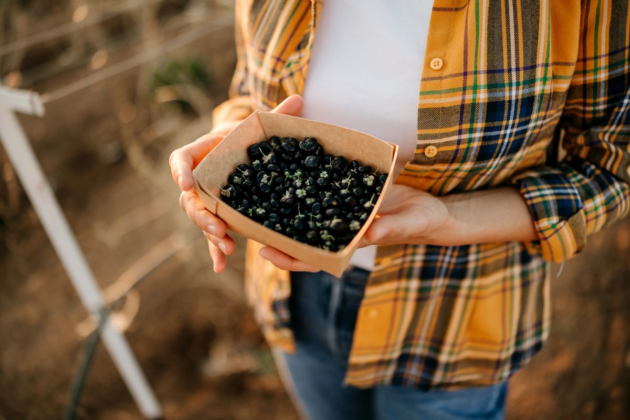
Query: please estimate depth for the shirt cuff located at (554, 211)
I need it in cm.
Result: 54.3
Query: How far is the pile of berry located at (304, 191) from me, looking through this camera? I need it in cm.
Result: 52.6
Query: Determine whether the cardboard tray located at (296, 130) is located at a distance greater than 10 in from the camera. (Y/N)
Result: Y
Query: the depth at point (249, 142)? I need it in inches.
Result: 22.3
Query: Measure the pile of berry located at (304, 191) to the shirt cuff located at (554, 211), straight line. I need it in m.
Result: 0.231
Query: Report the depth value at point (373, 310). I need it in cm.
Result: 59.6
